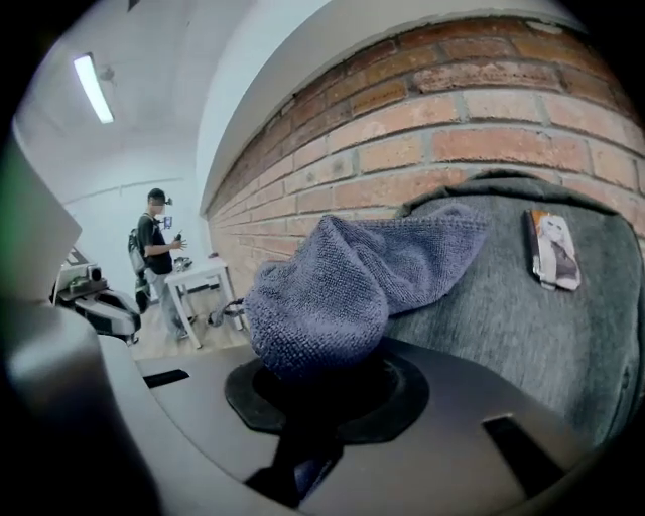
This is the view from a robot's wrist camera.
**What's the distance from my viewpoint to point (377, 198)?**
Around 235 millimeters.

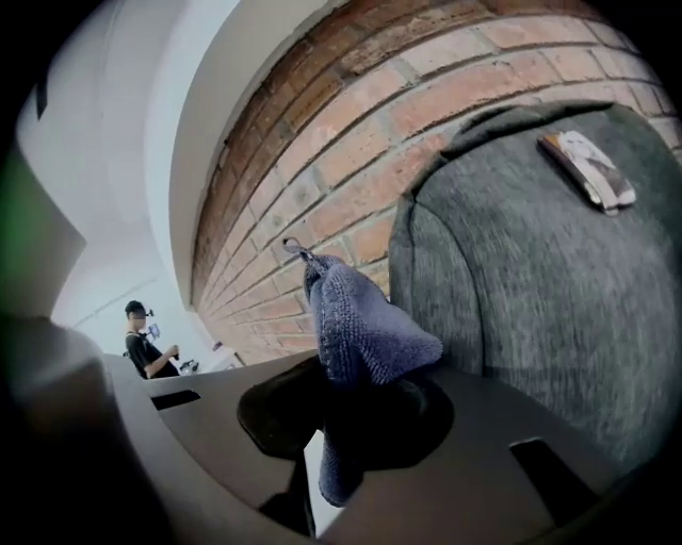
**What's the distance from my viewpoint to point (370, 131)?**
Around 161 millimeters.

